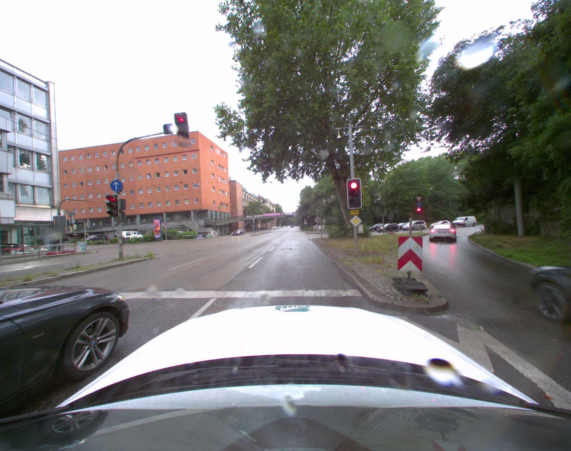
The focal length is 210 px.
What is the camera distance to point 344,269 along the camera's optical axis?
694 centimetres

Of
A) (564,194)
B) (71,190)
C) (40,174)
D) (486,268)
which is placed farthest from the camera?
(71,190)

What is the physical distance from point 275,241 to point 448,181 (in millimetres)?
56159

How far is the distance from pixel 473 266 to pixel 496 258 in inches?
120

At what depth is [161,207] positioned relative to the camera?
58.2 meters

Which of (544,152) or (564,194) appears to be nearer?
(544,152)

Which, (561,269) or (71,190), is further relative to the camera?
(71,190)

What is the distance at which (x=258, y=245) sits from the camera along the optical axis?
18414mm

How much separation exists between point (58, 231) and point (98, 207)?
5538 cm

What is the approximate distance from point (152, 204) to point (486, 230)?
6835 centimetres

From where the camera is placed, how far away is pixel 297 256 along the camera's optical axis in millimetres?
10865

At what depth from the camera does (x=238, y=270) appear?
772 centimetres

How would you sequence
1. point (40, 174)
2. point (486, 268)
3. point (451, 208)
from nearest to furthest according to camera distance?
point (486, 268) < point (40, 174) < point (451, 208)

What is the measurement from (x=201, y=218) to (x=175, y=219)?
801 cm

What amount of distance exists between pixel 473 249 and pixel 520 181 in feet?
25.8

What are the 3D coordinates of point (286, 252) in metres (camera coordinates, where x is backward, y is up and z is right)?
(-12.37, -1.62, -0.15)

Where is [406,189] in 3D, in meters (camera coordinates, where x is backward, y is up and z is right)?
(-53.52, 8.56, 29.21)

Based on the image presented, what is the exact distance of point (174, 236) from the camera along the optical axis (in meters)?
45.1

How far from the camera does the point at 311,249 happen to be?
13647 millimetres

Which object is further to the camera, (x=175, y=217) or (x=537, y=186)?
(x=175, y=217)

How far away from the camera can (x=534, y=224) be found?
53.7ft

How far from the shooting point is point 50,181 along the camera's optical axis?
2329 cm

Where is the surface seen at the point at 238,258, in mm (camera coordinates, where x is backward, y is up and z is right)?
(-10648, -1708, -2563)
